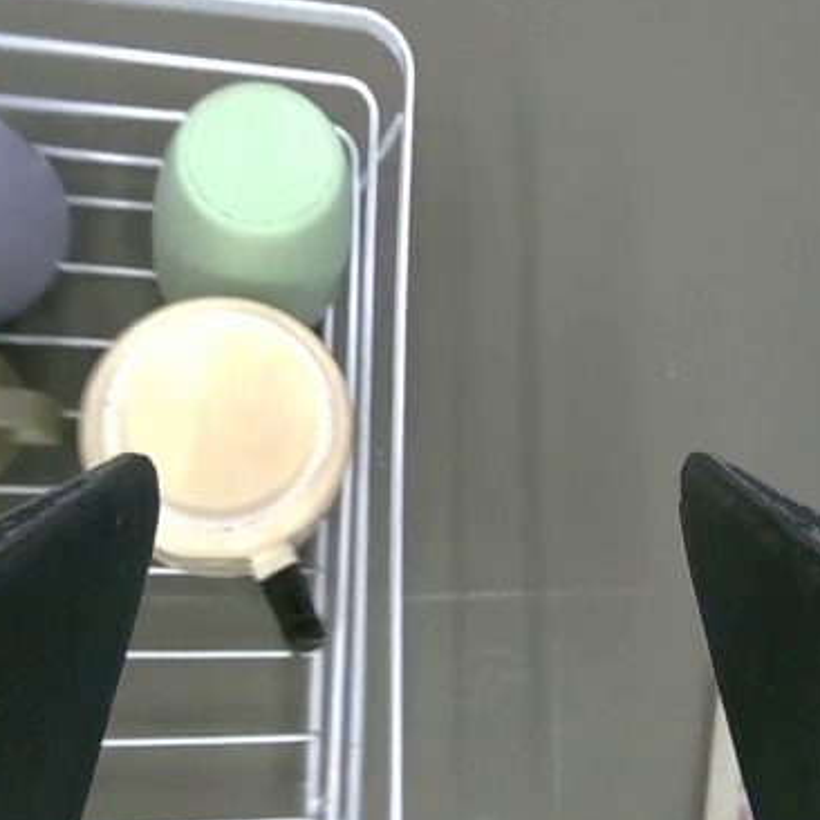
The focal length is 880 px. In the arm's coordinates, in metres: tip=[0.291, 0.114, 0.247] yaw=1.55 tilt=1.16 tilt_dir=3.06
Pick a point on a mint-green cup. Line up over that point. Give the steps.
Mint-green cup: at (256, 187)
Spot straight below the gripper: (341, 551)
Gap right in the picture ≈ -0.037 m
Gap up in the picture ≈ 0.101 m
Picture right, in the arm's axes = (cos(yaw), sin(yaw)) = (cos(1.55), sin(1.55)) = (0.021, 1.000)
Picture up, in the arm's axes = (-sin(yaw), cos(yaw)) = (-1.000, 0.021)
Move = gap right × picture right + gap up × picture up = -0.037 × (0.021, 1.000) + 0.101 × (-1.000, 0.021) = (-0.102, -0.035) m
Goal = tip + move = (0.291, 0.114) + (-0.102, -0.035) = (0.189, 0.079) m
Length of the move = √((-0.102)² + (-0.035)²) = 0.108 m
Lined up to begin with (within 0.02 m)? 0.108 ≥ 0.02, so no
